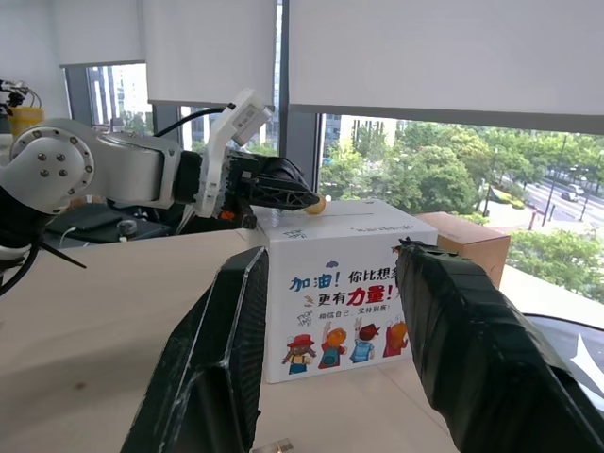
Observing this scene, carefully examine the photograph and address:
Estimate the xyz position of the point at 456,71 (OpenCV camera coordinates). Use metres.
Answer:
(0.321, -0.312, 0.737)

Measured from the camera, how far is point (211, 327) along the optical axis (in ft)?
0.216

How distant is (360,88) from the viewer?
944 mm

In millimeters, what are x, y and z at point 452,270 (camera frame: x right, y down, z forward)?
(32, 9, 75)

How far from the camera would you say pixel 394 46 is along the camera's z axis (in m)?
0.844

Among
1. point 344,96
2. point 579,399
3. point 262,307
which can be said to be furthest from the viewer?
point 344,96

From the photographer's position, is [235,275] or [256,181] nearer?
[235,275]

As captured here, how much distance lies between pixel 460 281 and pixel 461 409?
2.3 centimetres

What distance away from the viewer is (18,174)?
261 mm

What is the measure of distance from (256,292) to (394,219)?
0.307 meters

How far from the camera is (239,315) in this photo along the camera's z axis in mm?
68

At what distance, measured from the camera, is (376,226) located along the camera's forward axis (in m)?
0.346

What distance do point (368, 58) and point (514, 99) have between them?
38.2 centimetres

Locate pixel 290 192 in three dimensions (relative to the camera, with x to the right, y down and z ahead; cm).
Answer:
(-0.5, -3.0, 33.6)

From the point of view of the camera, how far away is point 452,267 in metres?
0.076

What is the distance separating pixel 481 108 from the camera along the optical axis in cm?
70.9

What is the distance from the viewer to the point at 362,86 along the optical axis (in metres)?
0.940

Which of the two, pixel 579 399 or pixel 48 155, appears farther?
pixel 48 155

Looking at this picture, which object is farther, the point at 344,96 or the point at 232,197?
the point at 344,96

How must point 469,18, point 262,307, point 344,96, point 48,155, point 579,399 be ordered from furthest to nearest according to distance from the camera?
1. point 344,96
2. point 469,18
3. point 48,155
4. point 262,307
5. point 579,399

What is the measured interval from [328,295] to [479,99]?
585 mm

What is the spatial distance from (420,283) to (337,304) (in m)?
0.262

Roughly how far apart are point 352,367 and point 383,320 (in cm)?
5.5
